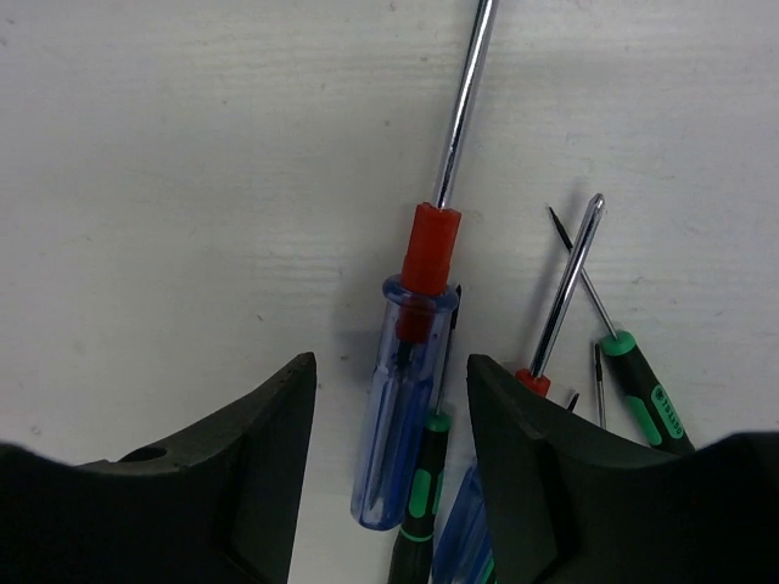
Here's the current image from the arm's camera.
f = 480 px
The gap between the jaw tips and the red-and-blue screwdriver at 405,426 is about 24 millimetres.
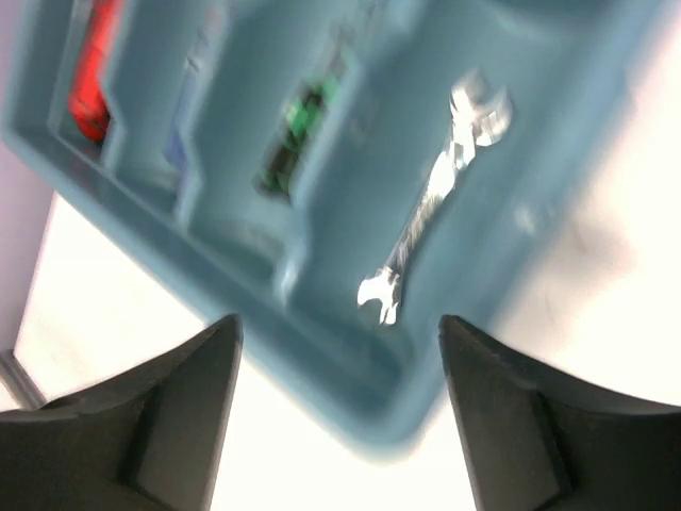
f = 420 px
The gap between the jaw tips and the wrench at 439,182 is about 171 millimetres.
